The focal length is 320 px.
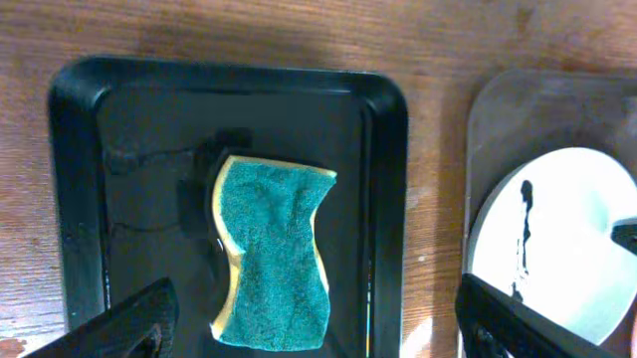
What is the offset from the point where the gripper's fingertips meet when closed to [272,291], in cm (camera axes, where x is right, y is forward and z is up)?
(-2.8, 10.1, -3.4)

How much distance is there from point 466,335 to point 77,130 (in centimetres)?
20.3

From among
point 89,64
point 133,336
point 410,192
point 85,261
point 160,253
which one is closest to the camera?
point 133,336

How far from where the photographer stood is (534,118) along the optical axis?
276 mm

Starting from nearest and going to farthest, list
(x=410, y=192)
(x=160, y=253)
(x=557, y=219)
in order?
(x=160, y=253)
(x=410, y=192)
(x=557, y=219)

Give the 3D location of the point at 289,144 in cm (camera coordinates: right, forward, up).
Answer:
(-2.1, 22.1, 2.4)

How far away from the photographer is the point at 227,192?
0.18 meters

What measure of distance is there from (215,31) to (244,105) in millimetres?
51

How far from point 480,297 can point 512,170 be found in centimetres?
23.4

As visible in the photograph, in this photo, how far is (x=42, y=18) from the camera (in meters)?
0.18

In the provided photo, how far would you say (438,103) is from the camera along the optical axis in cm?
25.2

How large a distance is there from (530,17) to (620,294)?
0.884 feet

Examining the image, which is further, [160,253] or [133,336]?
[160,253]

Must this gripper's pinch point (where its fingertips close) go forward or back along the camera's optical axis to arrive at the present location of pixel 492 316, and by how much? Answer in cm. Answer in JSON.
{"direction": "back", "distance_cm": 2.2}

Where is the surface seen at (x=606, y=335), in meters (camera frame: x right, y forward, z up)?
(0.264, 0.295, -0.143)

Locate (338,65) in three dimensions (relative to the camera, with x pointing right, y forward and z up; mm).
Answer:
(14, 230, 82)

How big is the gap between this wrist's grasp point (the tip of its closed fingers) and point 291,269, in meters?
0.11

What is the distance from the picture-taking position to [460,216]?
0.27 metres

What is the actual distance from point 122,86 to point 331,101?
0.13 m

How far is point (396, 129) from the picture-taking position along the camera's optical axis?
0.684 ft

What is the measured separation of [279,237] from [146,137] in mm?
102

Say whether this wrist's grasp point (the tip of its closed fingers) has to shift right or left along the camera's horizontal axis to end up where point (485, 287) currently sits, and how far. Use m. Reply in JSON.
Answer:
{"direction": "right", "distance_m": 0.044}

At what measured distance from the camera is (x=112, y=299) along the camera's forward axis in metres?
0.20

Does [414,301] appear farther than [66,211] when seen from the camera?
Yes

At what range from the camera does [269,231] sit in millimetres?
193

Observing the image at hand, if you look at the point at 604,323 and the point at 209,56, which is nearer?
the point at 209,56

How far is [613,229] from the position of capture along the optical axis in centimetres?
30.4
